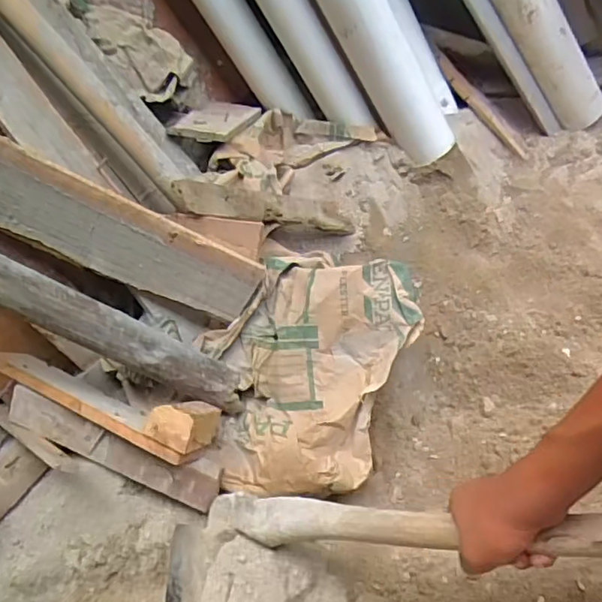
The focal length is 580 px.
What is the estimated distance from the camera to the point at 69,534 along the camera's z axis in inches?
30.37

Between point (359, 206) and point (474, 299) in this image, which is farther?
point (359, 206)

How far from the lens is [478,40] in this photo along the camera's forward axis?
126.6 cm

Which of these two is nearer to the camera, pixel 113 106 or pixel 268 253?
pixel 113 106

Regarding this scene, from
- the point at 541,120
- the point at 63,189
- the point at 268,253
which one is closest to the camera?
the point at 63,189

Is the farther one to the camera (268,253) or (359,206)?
(359,206)

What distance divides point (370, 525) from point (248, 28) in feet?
3.122

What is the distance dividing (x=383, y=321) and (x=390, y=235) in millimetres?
427

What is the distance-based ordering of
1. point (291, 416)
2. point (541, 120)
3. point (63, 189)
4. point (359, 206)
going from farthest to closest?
point (541, 120)
point (359, 206)
point (291, 416)
point (63, 189)

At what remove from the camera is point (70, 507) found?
0.781m

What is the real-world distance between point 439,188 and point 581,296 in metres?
0.359

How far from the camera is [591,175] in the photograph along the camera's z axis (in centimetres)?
123.9

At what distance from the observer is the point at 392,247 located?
3.802ft

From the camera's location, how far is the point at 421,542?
0.541m

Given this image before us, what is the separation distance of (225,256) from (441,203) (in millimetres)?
571

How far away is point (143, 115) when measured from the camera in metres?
1.000

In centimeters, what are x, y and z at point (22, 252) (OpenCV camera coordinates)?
(-38.9, -6.8, 80.7)

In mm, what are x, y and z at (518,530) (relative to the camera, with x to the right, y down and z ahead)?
(165, 174, 437)

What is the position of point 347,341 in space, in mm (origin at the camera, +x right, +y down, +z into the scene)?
(65, 57, 810)

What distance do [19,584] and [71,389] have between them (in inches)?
9.98

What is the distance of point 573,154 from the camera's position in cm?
126.5

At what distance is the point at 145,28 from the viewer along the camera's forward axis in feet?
3.331

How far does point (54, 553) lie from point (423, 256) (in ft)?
2.640
